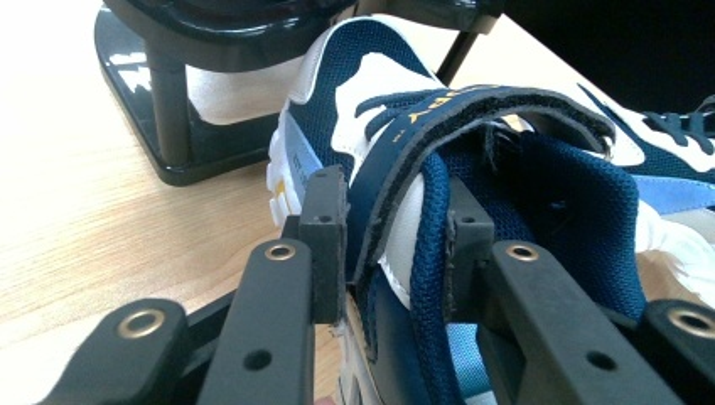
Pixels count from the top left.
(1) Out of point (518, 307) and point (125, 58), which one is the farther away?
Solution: Point (125, 58).
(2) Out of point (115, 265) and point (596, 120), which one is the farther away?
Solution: Point (115, 265).
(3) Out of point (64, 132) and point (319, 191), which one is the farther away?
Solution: Point (64, 132).
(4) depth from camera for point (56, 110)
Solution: 0.227 metres.
